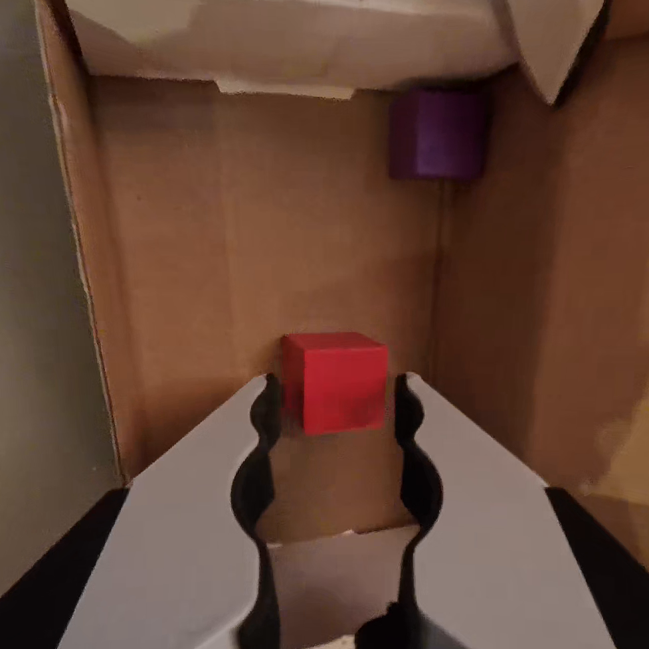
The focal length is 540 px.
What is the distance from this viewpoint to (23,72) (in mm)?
148

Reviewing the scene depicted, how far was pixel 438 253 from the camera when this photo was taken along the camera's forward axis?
182 millimetres

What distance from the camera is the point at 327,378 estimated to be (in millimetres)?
152

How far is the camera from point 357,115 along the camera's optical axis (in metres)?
0.168

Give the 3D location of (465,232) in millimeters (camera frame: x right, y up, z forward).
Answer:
(43, 25, 169)

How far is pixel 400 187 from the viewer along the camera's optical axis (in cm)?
17.6

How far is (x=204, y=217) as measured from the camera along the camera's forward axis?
6.33 inches

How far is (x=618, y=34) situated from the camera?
0.121 meters

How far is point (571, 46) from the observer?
0.117 metres

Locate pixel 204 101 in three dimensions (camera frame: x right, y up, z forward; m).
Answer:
(-0.031, 0.055, 0.156)

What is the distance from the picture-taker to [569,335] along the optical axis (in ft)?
0.443

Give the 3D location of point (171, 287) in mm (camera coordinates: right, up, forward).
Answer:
(-44, 8, 161)
